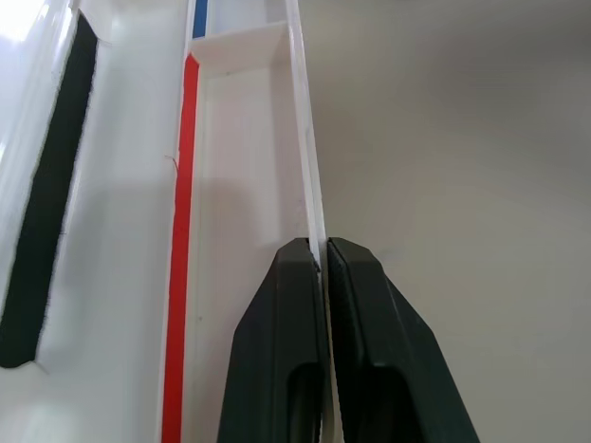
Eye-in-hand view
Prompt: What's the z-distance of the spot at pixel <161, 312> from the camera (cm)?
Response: Close to 10.1 centimetres.

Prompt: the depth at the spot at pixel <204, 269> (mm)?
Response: I'd say 108 millimetres.

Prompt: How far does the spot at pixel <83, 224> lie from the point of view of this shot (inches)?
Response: The depth is 4.6 inches.

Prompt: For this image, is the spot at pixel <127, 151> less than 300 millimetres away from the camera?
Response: yes

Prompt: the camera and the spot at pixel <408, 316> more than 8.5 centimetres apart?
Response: no

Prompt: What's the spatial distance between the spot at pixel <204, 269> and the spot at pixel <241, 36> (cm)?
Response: 9.1 centimetres or so.

